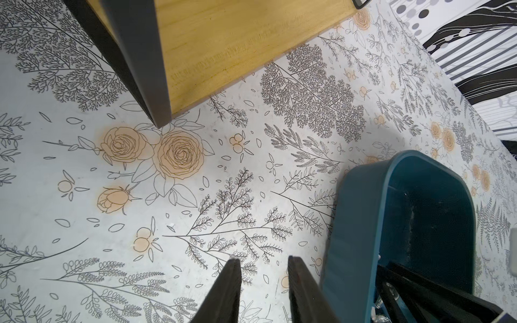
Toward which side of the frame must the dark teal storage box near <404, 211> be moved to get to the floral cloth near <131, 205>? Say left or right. Left.
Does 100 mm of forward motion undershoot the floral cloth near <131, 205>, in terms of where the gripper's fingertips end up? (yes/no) No.
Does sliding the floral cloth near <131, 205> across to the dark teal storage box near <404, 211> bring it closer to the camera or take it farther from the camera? Farther.
